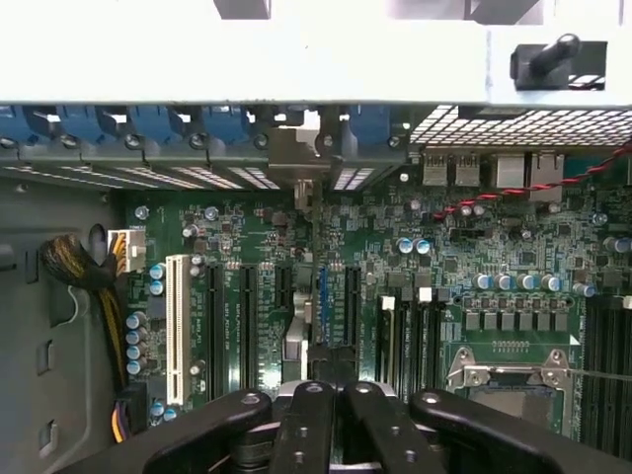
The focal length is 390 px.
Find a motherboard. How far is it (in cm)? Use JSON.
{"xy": [468, 300], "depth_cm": 22.9}
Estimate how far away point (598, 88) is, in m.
0.080
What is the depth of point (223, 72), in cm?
7.9
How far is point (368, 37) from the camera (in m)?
0.078
